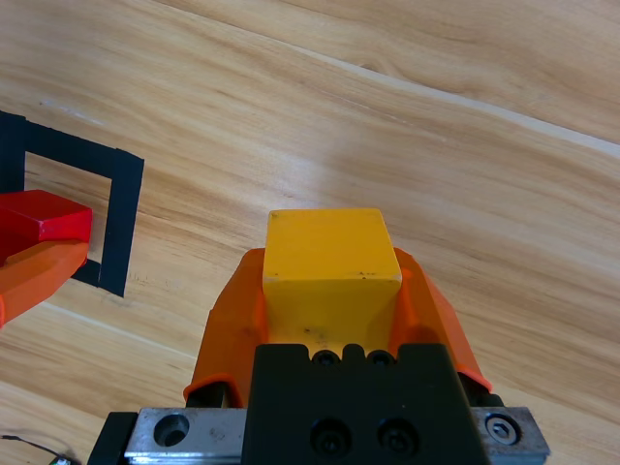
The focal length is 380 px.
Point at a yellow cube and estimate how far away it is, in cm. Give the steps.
Position in the image: (332, 280)
Opposite edges: (262, 283), (400, 279)
Span in pixels = sqrt((400 - 262)**2 + (283 - 279)**2) = 138 px
Physical span ~ 4.2 cm
Depth = focal length * physical span / span in pixels = 380 * 4.2 / 138 = 11.6 cm
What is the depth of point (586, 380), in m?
0.237
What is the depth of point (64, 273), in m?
0.211
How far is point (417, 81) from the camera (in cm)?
19.9
